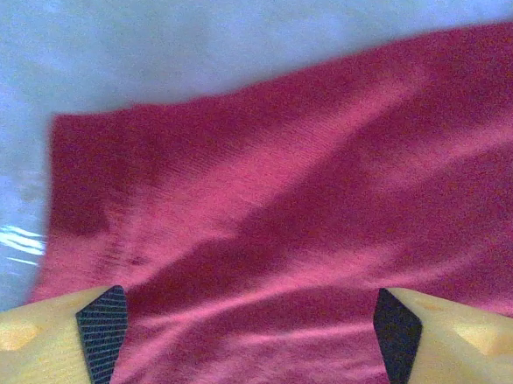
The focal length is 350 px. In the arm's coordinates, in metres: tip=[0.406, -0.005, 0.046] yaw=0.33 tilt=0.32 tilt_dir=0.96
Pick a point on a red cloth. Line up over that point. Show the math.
Red cloth: at (251, 214)
Where the gripper would land: (229, 237)
Offset right in the image ≈ 0.007 m
Offset up in the image ≈ 0.008 m
Image right, in the arm's axes = (cos(yaw), sin(yaw)) = (cos(0.33), sin(0.33)) = (0.946, 0.324)
Image up, in the arm's axes = (-sin(yaw), cos(yaw)) = (-0.324, 0.946)
Move = offset right × image right + offset up × image up = 0.007 × (0.946, 0.324) + 0.008 × (-0.324, 0.946) = (0.004, 0.010) m
Goal = tip + move = (0.406, -0.005) + (0.004, 0.010) = (0.410, 0.005) m
Length of the move = √(0.004² + 0.010²) = 0.011 m
Already lined up (within 0.02 m)? 0.011 < 0.02, so yes
